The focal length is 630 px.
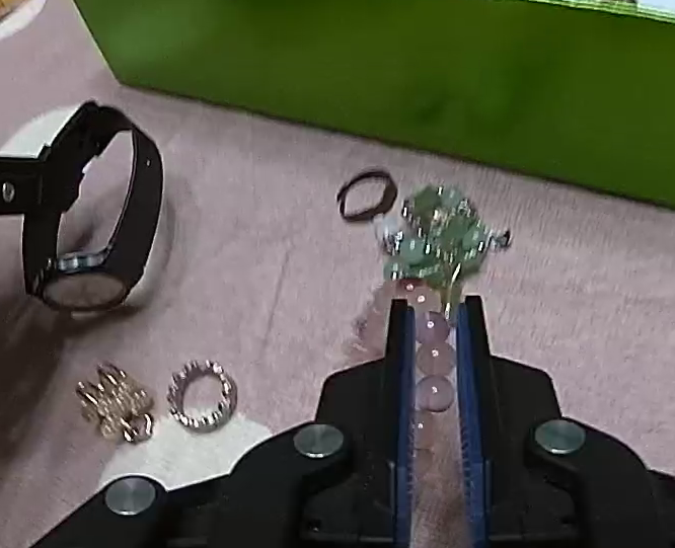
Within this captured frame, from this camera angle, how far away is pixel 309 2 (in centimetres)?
17.9

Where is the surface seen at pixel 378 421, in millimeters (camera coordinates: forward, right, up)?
(83, 5, -20)

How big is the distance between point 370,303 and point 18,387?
13.3cm

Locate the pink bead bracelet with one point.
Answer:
(431,363)

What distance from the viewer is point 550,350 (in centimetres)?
16.7

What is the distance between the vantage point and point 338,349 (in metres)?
0.185

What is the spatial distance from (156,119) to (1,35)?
0.676 feet

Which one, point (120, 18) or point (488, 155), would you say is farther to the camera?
point (120, 18)

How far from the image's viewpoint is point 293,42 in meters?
0.199

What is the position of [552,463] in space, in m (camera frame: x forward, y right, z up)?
(0.069, 0.025, -0.024)

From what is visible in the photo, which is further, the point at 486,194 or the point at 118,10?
the point at 118,10

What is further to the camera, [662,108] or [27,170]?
[27,170]

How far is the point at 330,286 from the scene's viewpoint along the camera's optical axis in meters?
0.198

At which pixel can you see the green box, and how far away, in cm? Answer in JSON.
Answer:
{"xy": [449, 69], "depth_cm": 17.5}

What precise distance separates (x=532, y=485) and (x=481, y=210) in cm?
14.0

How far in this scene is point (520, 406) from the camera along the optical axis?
0.082 metres

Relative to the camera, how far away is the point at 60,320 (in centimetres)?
21.8

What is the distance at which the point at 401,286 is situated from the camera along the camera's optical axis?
0.190 m

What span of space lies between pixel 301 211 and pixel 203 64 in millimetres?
76
